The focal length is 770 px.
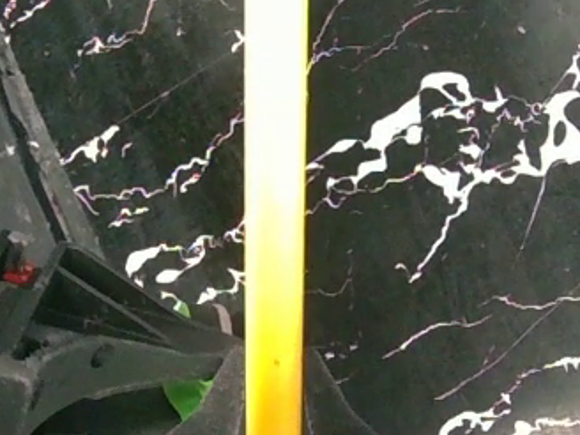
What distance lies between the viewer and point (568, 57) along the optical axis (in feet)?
0.98

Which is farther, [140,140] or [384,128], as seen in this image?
[140,140]

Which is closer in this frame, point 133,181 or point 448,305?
point 448,305

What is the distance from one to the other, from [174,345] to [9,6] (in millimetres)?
251

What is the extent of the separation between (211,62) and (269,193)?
29.7 centimetres

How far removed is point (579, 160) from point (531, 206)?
0.03 m

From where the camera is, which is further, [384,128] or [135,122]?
[135,122]

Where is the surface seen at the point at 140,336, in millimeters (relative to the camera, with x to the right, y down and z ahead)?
(-51, 41, 259)

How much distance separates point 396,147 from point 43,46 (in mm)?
204

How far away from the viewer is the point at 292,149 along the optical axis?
8.3 cm

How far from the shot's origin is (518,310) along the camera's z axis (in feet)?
1.05

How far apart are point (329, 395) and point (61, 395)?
117mm

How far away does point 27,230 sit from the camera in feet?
1.45

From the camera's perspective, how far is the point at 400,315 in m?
0.34

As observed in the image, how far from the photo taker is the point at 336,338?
36.1 cm

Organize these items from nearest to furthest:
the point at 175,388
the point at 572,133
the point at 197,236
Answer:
1. the point at 175,388
2. the point at 572,133
3. the point at 197,236

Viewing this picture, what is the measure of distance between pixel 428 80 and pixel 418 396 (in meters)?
0.14

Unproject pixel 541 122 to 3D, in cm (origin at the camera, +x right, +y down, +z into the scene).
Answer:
(10.0, -3.7, 30.6)

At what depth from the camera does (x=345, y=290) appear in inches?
14.00

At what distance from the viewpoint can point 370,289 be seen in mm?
349

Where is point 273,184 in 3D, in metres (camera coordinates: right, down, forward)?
(-0.002, -0.003, 0.083)

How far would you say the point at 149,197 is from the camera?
397 mm

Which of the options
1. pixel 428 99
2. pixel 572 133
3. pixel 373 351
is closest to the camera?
pixel 572 133
